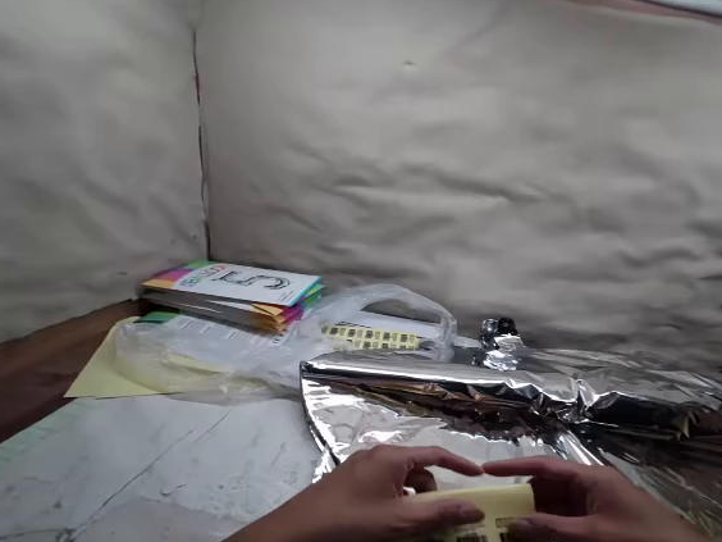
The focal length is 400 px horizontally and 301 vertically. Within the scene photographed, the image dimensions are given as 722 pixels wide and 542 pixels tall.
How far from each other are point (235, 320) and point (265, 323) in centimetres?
4.9

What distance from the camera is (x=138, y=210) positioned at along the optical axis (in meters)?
0.552

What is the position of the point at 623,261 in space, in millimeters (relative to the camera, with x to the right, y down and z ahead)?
(361, -19, 519)

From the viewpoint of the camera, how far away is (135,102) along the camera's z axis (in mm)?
509

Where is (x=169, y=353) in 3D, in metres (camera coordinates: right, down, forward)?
(-0.227, 0.134, 0.502)

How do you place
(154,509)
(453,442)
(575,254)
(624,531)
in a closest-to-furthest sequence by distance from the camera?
(624,531) < (154,509) < (453,442) < (575,254)

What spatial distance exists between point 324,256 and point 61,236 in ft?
1.029

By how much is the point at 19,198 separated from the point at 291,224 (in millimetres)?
305

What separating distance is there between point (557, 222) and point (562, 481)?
16.62 inches

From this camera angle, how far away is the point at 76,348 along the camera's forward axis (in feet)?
1.661

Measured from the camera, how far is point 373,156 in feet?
1.846

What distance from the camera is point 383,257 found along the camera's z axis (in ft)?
2.078

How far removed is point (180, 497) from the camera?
1.030 ft

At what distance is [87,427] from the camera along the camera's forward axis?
390 millimetres

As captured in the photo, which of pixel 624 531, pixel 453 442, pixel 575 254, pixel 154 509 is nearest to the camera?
pixel 624 531

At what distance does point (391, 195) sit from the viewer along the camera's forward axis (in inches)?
22.81

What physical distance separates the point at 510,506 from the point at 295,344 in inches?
13.14

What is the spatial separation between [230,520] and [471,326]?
47.2 centimetres

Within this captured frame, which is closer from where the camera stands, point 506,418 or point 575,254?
point 506,418

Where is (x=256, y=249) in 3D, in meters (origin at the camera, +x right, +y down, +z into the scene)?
(-0.163, -0.038, 0.696)

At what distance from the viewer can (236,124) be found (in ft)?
1.989

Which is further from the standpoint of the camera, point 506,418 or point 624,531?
point 506,418
